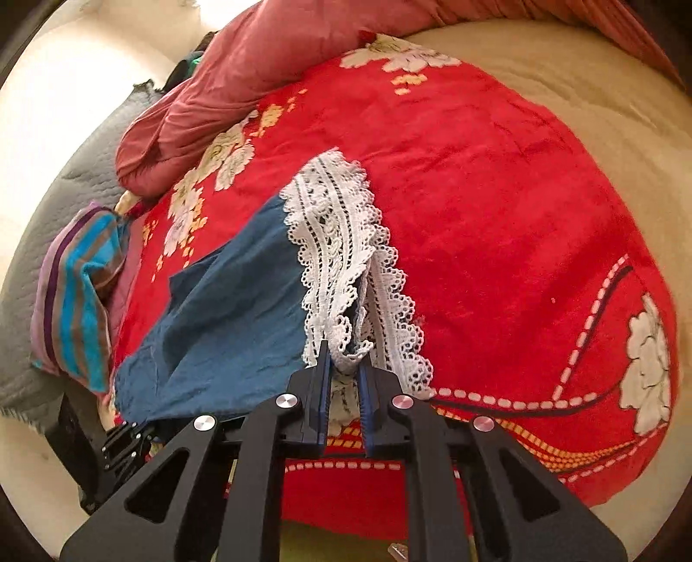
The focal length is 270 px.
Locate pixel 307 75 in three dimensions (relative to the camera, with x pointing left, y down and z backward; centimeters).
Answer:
(7.4, -42.8, -41.5)

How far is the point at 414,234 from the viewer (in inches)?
6.70

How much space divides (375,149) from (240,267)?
166 mm

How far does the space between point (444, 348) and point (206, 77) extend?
0.793 m

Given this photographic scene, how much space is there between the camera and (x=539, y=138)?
13.3 cm

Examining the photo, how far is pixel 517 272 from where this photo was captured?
4.76 inches

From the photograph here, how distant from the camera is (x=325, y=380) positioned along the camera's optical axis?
90 mm

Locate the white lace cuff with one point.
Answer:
[341, 259]

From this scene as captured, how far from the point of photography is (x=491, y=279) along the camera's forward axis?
0.425 feet

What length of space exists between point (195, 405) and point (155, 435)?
88 millimetres

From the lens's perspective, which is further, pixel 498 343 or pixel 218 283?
pixel 218 283

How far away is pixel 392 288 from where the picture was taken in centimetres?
16.0

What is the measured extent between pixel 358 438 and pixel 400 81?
36.2 cm

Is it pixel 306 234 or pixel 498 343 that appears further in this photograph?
pixel 306 234

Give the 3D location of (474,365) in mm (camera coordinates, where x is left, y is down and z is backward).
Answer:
(-67, 42, -120)

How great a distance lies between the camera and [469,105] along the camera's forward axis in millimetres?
182

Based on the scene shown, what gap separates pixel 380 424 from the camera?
0.072 m

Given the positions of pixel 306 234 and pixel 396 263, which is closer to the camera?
pixel 396 263
